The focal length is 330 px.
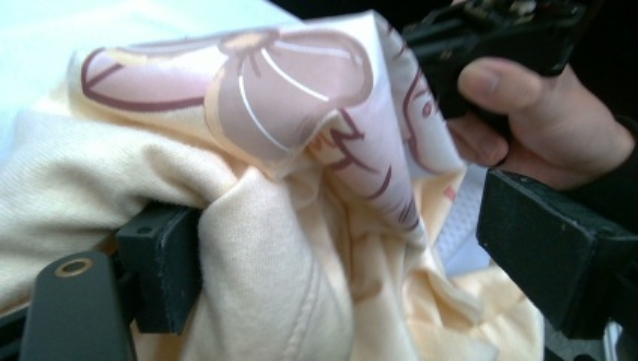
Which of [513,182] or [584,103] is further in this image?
[584,103]

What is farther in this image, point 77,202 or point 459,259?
point 459,259

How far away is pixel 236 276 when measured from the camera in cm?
7.8

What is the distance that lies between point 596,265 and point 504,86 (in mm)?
127

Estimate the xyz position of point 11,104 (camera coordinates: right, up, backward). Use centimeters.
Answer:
(-20.1, 5.0, -21.2)

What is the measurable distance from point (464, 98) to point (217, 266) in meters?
0.18

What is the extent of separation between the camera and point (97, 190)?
3.04 inches

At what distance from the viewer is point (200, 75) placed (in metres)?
0.07

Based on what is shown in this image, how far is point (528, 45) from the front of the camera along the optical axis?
0.16 metres

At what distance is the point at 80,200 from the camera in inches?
3.05

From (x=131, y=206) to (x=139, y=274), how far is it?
1.8 cm

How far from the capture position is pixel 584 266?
0.218 feet

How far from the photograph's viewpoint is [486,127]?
0.22 metres

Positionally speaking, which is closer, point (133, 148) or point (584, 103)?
point (133, 148)

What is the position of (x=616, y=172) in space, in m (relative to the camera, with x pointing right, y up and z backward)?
(0.189, 0.005, -0.206)

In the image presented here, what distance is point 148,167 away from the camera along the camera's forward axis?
0.08 meters
